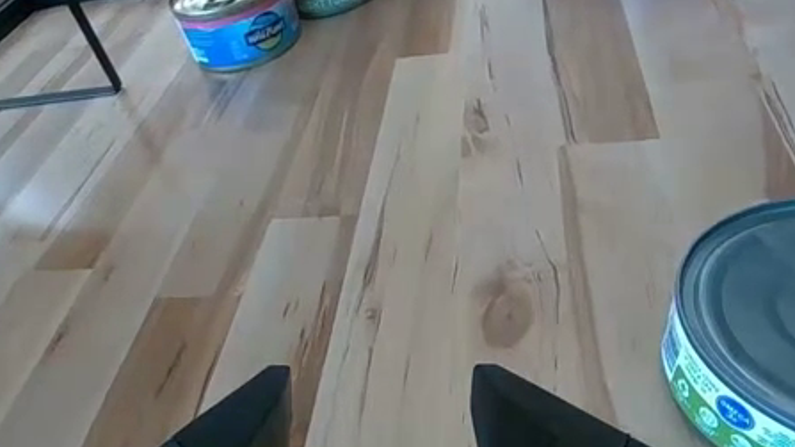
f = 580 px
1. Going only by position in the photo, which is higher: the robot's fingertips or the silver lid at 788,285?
In the photo, the silver lid at 788,285 appears higher than the robot's fingertips.
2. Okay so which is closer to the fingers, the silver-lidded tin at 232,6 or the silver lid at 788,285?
It's the silver lid.
